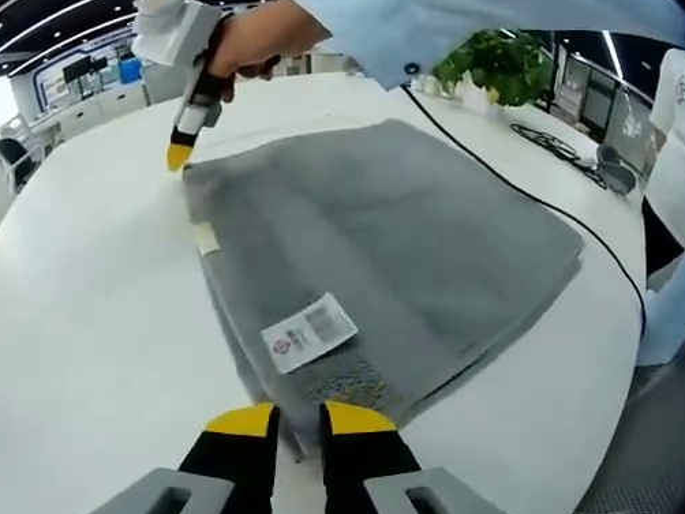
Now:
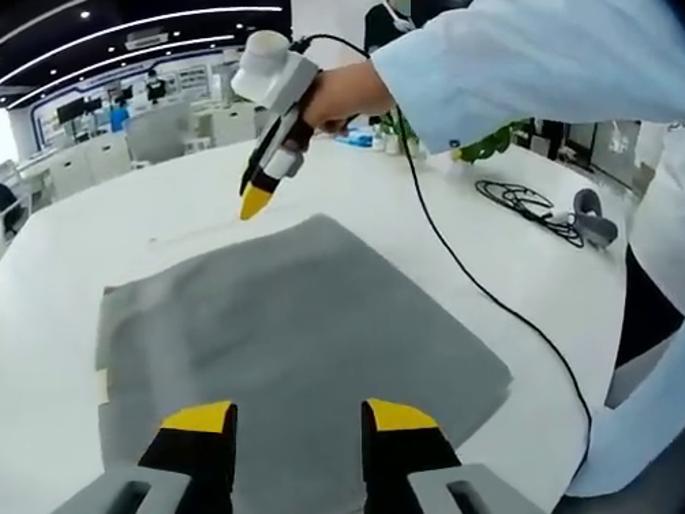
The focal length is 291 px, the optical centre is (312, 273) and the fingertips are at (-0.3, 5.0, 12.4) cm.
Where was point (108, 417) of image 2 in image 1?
[222, 265]
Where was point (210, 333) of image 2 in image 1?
[324, 191]
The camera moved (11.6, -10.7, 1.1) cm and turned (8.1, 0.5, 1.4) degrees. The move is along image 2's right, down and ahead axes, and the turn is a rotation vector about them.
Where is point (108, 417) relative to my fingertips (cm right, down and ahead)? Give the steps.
Match in image 1: (222, 265)
Lens distortion: too large to triangulate
Estimated depth ≈ 19.2 cm
Right of the camera ≈ -18.7 cm
Down from the camera ≈ 13.2 cm
Offset = (right, down, depth) − fingertips = (-18.7, 13.2, 19.2) − (-0.3, 5.0, 12.4) = (-18.4, 8.2, 6.8) cm
Between the fingers? no
